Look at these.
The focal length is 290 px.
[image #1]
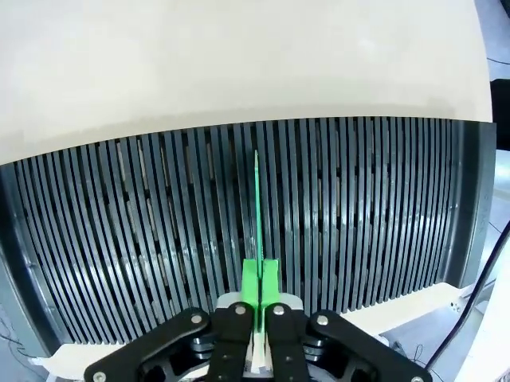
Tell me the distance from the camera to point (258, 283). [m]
0.130 metres
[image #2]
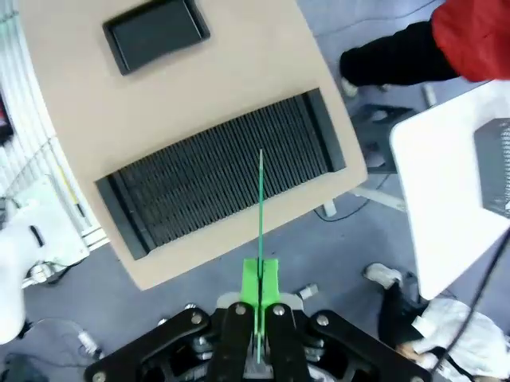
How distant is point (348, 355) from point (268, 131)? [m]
0.514 metres
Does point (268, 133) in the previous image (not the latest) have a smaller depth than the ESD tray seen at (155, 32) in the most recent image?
yep
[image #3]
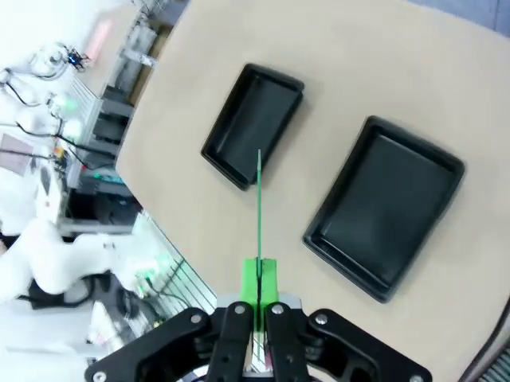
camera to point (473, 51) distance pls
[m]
0.264 metres
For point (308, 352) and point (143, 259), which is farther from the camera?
point (143, 259)
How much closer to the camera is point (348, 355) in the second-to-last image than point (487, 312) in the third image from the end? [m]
0.286 metres
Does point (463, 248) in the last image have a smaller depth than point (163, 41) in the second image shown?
yep
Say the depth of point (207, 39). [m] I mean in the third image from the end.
0.192 metres
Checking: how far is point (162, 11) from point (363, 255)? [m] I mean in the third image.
3.268 metres
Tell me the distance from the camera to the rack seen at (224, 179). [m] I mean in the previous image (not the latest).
0.564 metres
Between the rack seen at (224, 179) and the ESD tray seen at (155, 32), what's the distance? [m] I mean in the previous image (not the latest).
0.343 metres
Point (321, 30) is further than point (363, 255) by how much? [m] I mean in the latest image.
0.066 metres
